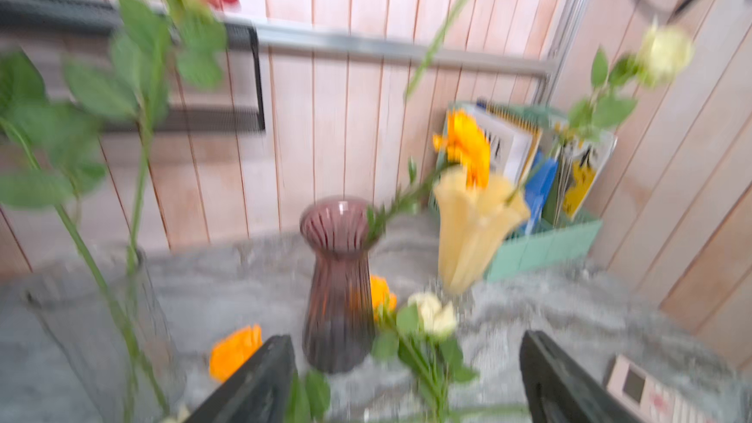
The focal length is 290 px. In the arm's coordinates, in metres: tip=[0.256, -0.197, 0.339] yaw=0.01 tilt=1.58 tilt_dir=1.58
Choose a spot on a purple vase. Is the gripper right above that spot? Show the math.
Purple vase: pixel (338, 286)
Spot straight below the gripper: below the picture
Gap right in the picture ~ -0.057 m
Gap up in the picture ~ 0.188 m
Picture right, in the arm's axes = (cos(yaw), sin(yaw)) = (cos(0.01), sin(0.01)) = (1.000, 0.010)
Picture up, in the arm's axes = (-sin(yaw), cos(yaw)) = (-0.010, 1.000)
Move = gap right * picture right + gap up * picture up = -0.057 * (1.000, 0.010) + 0.188 * (-0.010, 1.000) = (-0.059, 0.187) m
New position = tip + move = (0.256, -0.197) + (-0.059, 0.187) = (0.197, -0.010) m
Length of the move = sqrt((-0.059)**2 + 0.187**2) = 0.196 m
Lined up (within 0.02 m)? 0.196 >= 0.02, so no
